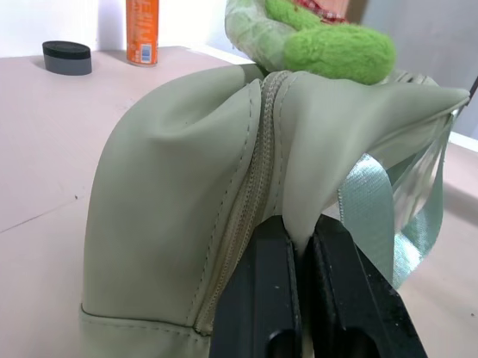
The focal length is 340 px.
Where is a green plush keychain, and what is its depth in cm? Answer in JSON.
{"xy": [279, 33], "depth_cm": 11.4}
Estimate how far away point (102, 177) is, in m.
0.101
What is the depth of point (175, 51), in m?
0.774
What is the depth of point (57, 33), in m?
0.564
